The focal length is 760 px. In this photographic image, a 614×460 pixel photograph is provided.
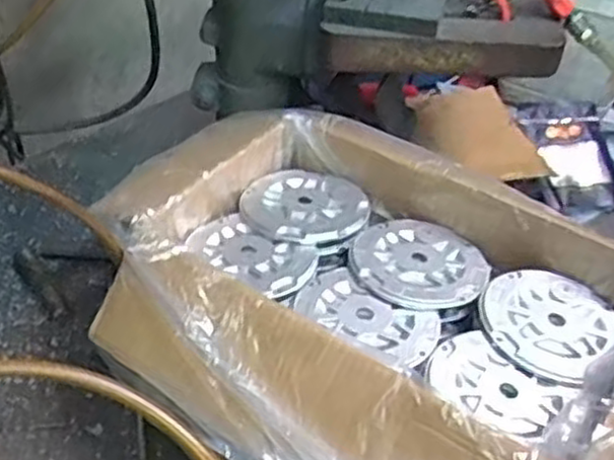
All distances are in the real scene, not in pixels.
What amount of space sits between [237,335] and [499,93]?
2.320 feet

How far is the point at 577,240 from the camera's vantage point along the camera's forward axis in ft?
2.384

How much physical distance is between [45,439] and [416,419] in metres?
0.420

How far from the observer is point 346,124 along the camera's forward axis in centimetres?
85.1

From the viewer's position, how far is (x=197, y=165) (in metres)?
0.791

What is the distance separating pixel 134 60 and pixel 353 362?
3.090 ft

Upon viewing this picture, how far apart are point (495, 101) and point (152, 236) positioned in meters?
0.647

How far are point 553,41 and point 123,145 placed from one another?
2.242ft

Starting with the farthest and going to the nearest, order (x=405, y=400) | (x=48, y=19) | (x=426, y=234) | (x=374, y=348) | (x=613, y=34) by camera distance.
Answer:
(x=48, y=19)
(x=613, y=34)
(x=426, y=234)
(x=374, y=348)
(x=405, y=400)

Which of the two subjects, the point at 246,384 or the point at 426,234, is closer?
the point at 246,384

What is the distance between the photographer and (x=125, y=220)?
0.726 m

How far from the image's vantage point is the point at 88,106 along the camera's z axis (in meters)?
1.435

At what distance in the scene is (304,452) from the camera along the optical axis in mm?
601

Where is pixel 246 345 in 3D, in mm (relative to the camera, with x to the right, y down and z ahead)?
(-52, 98, 643)

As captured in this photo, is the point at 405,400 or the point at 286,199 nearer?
the point at 405,400

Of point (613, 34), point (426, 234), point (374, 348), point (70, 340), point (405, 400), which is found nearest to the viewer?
point (405, 400)

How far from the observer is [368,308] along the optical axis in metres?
0.718

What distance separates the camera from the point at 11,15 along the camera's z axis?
48.29 inches

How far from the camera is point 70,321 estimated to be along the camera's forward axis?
2.959ft

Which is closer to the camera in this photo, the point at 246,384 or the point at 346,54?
the point at 246,384

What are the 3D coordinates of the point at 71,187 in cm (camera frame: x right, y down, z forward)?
(-35.4, -6.3, 113.5)

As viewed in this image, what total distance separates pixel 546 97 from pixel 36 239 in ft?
2.569

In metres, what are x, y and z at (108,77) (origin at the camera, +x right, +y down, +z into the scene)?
(-0.365, -0.280, 1.397)
